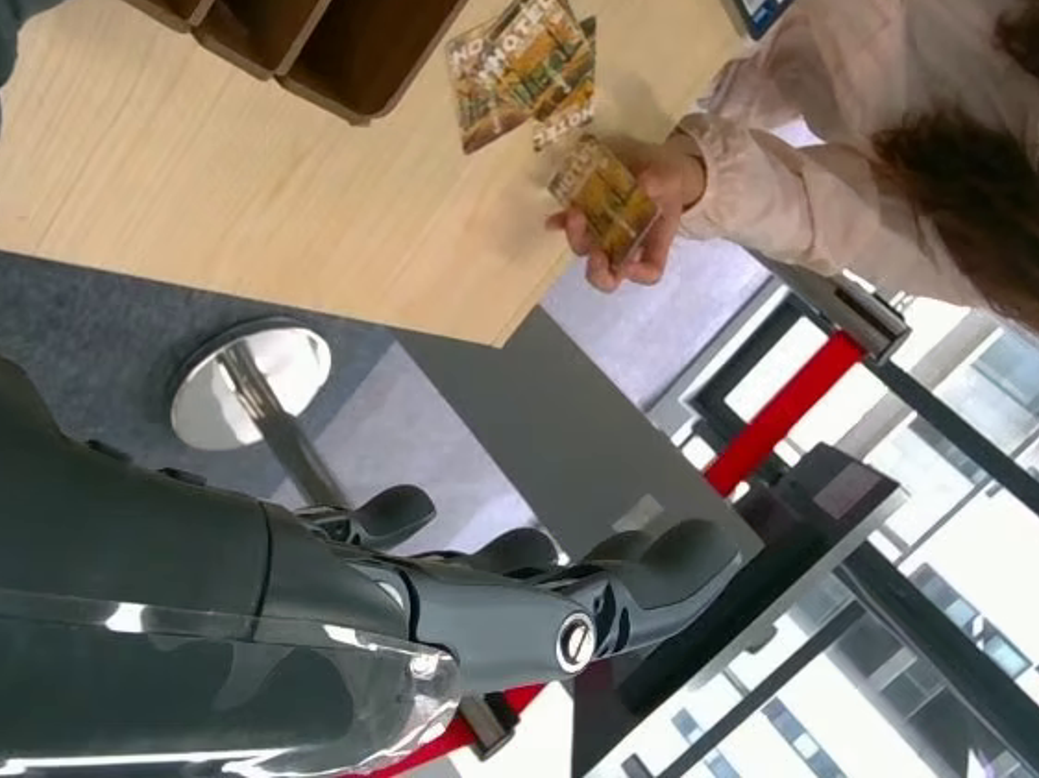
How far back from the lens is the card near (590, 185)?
I'd estimate 60.2 cm.
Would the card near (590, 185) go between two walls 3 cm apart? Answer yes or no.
no
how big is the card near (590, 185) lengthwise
I'd say 8.3 cm.
